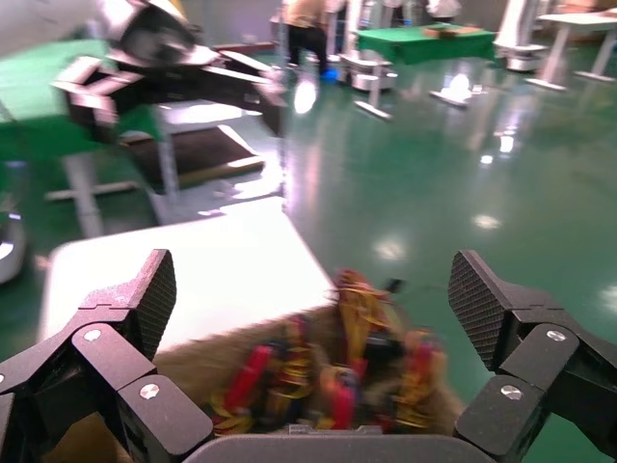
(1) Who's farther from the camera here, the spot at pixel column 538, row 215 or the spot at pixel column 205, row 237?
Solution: The spot at pixel column 538, row 215
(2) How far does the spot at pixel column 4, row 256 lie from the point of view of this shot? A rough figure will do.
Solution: Roughly 1.7 metres
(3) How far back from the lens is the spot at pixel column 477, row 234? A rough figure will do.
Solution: Roughly 2.2 metres
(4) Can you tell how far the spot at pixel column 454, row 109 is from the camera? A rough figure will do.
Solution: Roughly 3.8 metres
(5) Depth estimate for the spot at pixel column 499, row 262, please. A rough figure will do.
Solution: Roughly 2.0 metres
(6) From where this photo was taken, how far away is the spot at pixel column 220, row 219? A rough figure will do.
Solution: Roughly 1.1 metres
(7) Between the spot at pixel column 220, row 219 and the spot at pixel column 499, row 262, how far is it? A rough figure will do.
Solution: Roughly 1.4 metres
